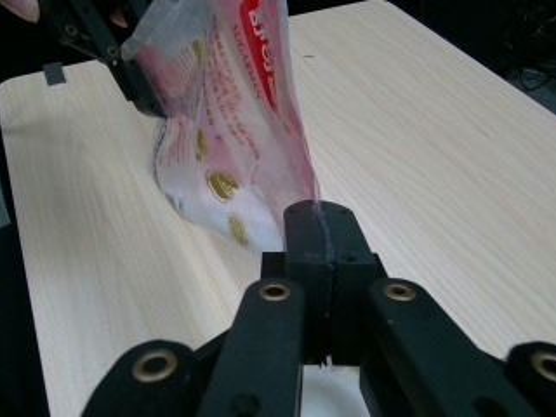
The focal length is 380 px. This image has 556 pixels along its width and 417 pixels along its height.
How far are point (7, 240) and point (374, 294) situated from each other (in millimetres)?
445

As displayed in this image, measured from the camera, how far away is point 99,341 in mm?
274

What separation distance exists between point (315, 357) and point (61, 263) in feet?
0.964

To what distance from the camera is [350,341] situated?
0.082 metres

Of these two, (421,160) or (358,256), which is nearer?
(358,256)

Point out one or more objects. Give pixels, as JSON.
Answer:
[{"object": "bag", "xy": [230, 113]}]

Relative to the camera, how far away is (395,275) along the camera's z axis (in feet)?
1.039

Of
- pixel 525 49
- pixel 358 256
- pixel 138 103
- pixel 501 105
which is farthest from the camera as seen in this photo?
pixel 525 49

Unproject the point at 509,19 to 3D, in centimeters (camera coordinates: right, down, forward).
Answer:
(79.7, -64.8, 127.8)

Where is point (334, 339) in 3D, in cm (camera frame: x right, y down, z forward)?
(1.2, 2.9, 8.2)

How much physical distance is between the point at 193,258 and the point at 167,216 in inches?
2.02

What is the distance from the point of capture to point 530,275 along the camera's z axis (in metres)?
0.322

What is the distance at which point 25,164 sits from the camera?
1.229 feet

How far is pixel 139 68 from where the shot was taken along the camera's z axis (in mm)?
222

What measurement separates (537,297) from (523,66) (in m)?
1.628

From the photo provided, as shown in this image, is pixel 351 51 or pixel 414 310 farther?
pixel 351 51

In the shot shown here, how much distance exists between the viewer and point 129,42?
0.688ft

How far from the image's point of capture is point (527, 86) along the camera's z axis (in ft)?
5.067
